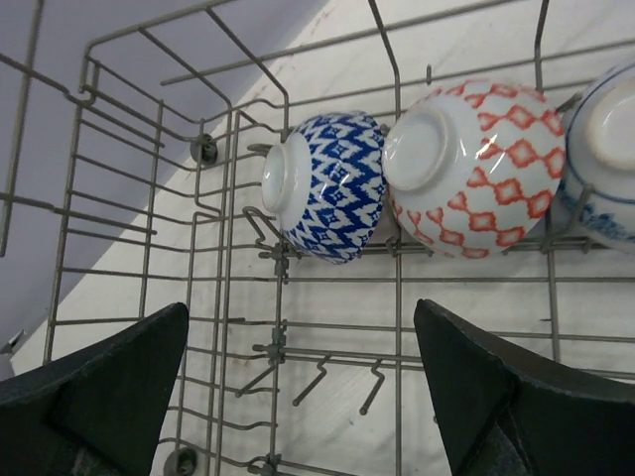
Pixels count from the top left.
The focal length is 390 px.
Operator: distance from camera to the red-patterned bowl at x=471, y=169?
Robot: 7.9in
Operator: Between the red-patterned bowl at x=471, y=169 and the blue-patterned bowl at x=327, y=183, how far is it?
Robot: 3.3in
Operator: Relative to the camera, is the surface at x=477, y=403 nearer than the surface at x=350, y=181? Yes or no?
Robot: yes
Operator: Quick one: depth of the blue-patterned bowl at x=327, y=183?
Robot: 9.5in
